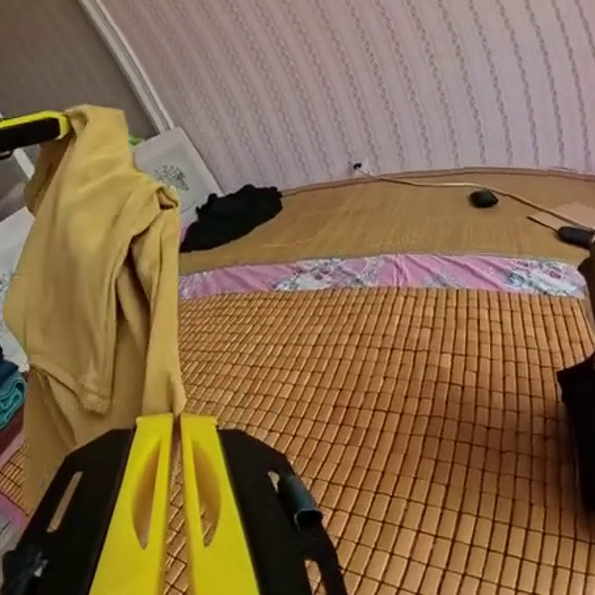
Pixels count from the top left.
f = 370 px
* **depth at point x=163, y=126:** 1773 mm
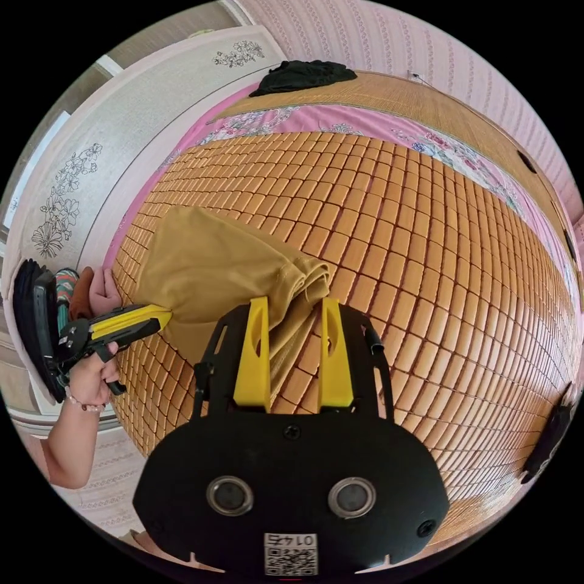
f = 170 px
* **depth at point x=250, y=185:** 235 mm
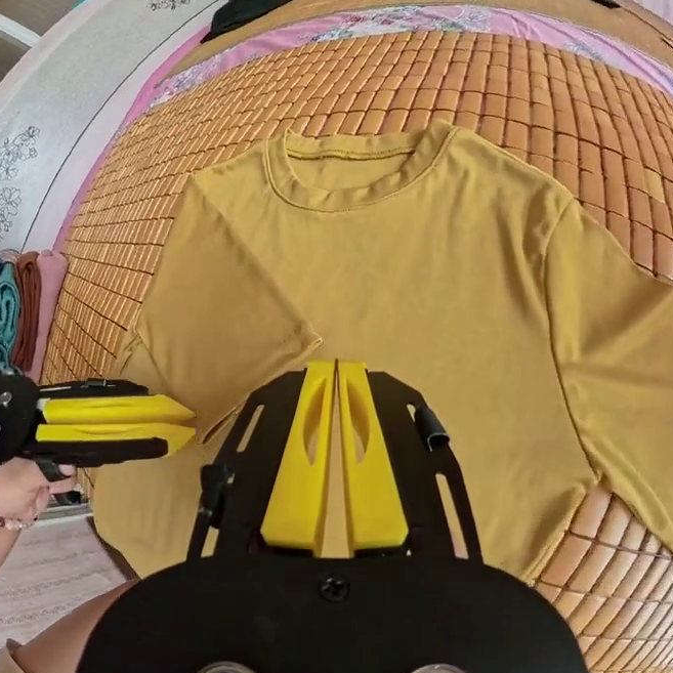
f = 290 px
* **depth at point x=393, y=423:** 84 mm
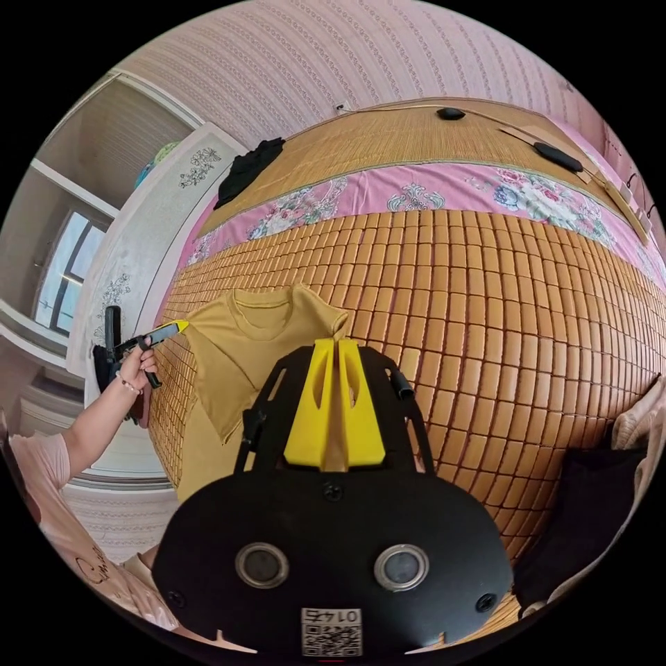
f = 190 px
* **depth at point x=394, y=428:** 66 mm
